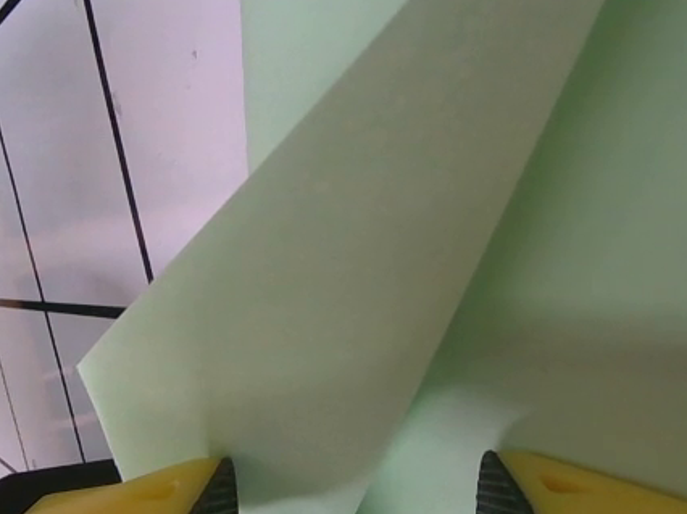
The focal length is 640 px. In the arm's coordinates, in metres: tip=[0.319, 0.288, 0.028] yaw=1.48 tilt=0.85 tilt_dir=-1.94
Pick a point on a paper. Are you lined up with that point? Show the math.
Paper: at (278, 347)
Going straight down, the gripper lands at: (433, 445)
Gap right in the image ≈ -0.016 m
Gap up in the image ≈ 0.019 m
Image right, in the arm's axes = (cos(yaw), sin(yaw)) = (cos(1.48), sin(1.48)) = (0.091, 0.996)
Image up, in the arm's axes = (-sin(yaw), cos(yaw)) = (-0.996, 0.091)
Move = gap right × image right + gap up × image up = -0.016 × (0.091, 0.996) + 0.019 × (-0.996, 0.091) = (-0.020, -0.014) m
Target = tip + move = (0.319, 0.288) + (-0.020, -0.014) = (0.299, 0.274) m
Distance to move = √((-0.020)² + (-0.014)²) = 0.024 m
Lined up (within 0.02 m)? 0.024 ≥ 0.02, so no
